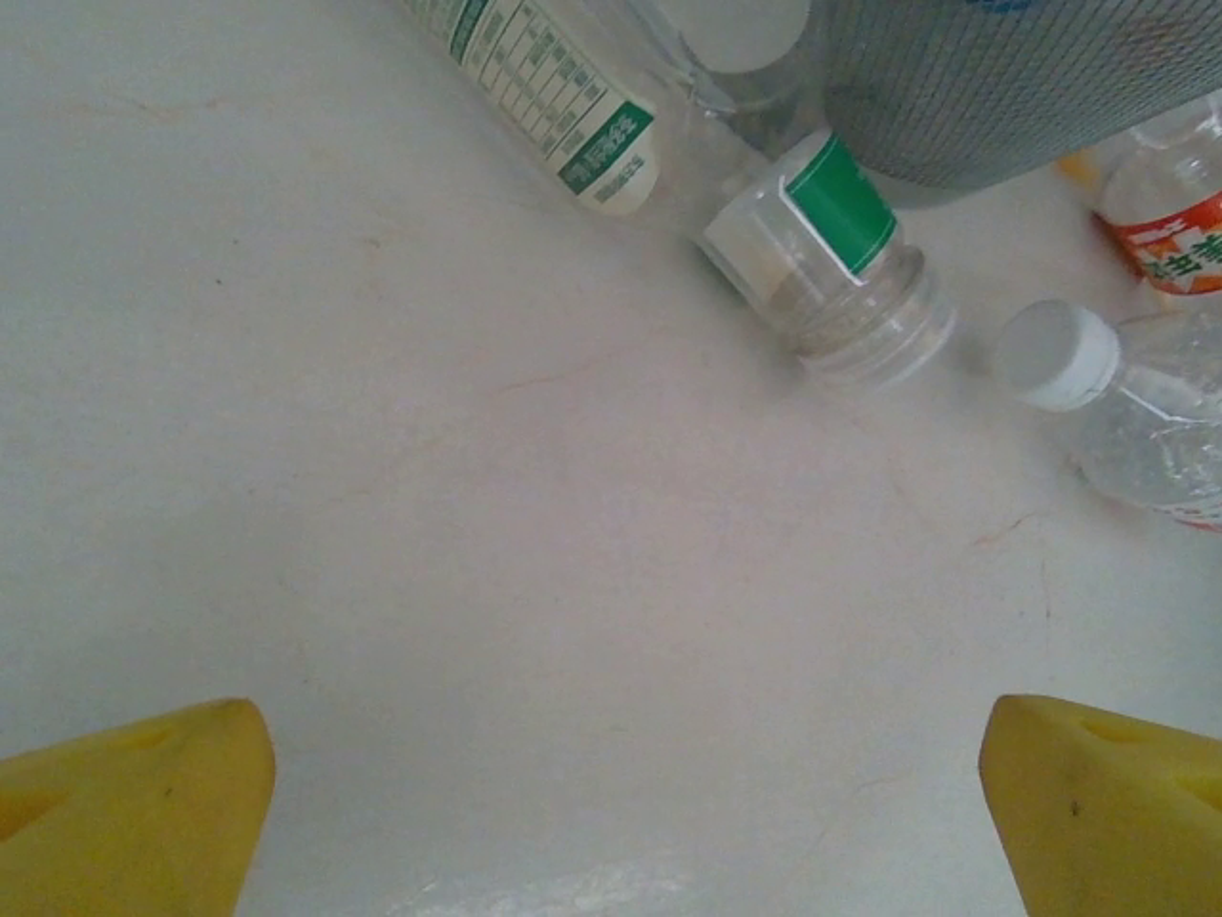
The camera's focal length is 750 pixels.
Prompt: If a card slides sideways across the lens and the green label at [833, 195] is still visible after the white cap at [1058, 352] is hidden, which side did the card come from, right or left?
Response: right

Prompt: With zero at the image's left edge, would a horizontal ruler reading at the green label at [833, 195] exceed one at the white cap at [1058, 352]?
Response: no

